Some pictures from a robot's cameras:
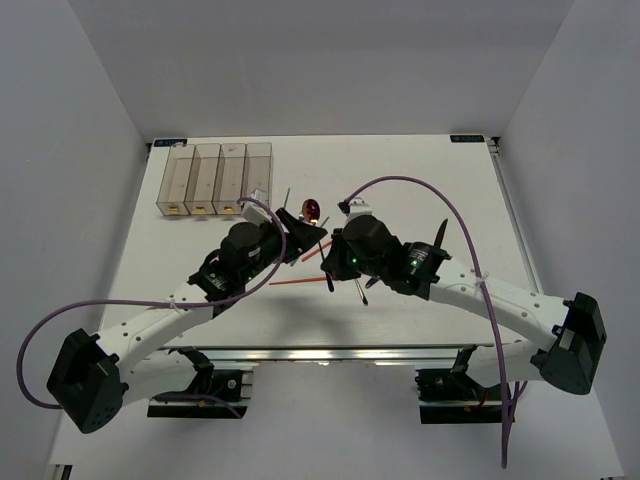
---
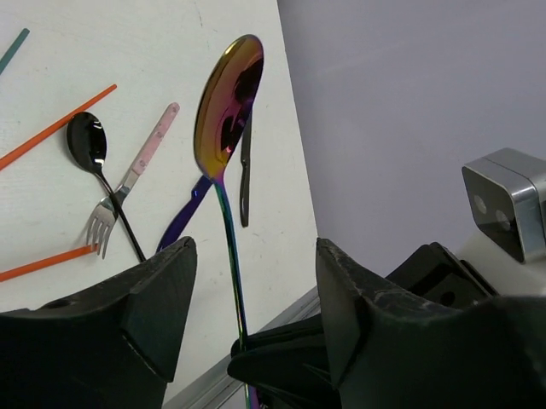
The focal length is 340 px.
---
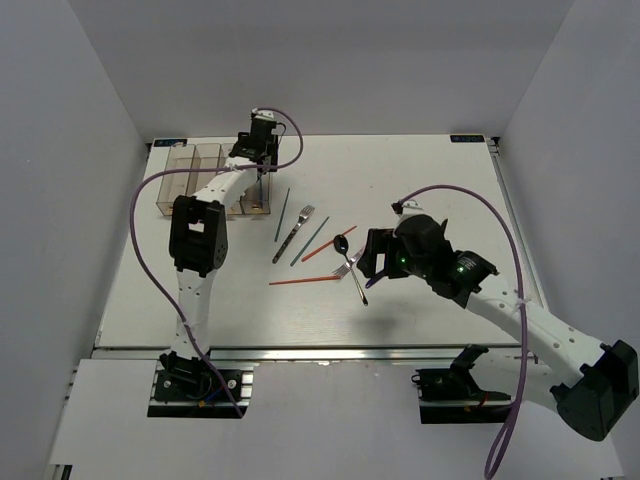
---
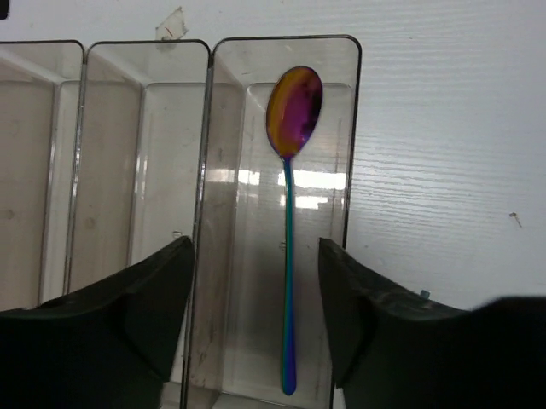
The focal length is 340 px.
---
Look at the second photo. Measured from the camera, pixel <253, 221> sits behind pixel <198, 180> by 0.095m.
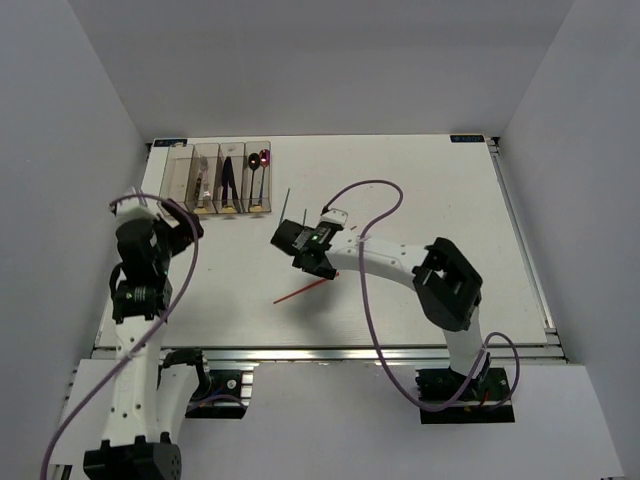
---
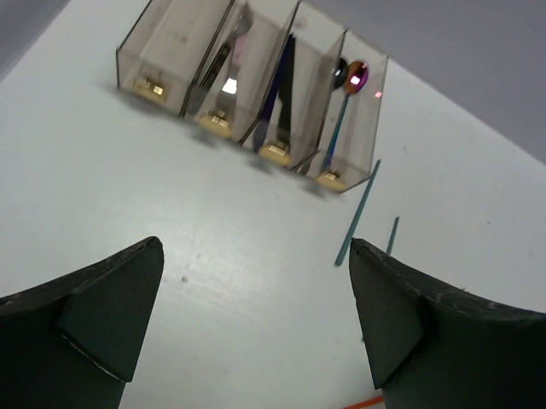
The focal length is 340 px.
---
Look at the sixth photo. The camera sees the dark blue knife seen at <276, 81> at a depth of 0.473m.
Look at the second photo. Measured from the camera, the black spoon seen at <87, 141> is 0.297m away.
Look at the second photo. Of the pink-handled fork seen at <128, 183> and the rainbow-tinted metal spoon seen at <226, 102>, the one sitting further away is the pink-handled fork.
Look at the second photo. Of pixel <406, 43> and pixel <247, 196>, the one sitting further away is pixel <406, 43>.
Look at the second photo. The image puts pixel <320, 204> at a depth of 0.784m.
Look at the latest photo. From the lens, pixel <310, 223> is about 0.437m away.
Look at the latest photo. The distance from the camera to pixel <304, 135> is 0.470m.
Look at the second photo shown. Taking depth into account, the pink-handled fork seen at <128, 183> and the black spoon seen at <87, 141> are 0.061m apart.
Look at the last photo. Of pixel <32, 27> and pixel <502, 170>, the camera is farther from pixel <502, 170>.
